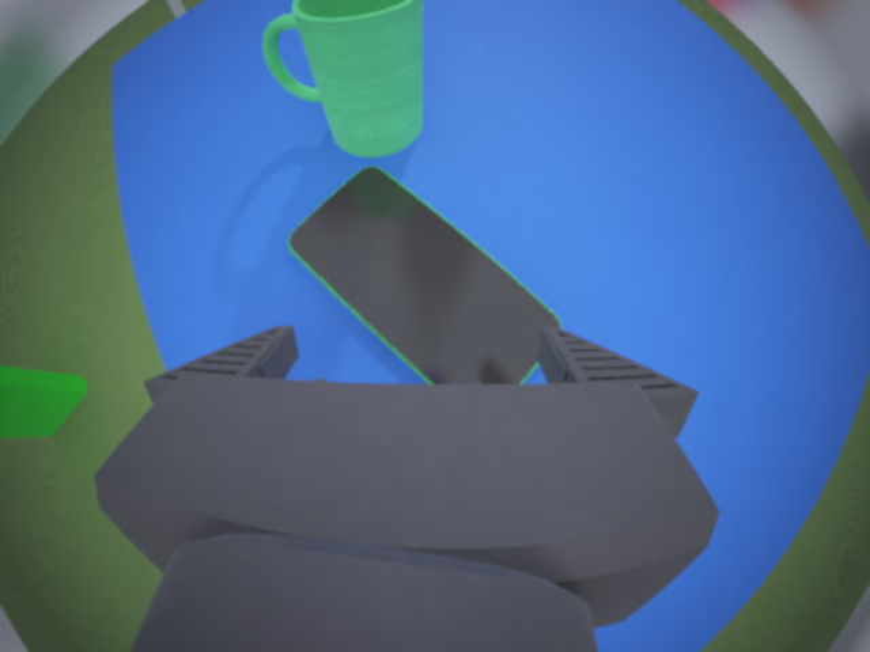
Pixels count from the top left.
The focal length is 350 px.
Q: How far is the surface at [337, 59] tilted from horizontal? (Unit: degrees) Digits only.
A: 90
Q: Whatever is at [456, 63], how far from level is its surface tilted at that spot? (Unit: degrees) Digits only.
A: 0
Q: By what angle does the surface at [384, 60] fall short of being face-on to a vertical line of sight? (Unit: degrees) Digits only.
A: 90
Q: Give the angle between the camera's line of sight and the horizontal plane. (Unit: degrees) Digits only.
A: 80
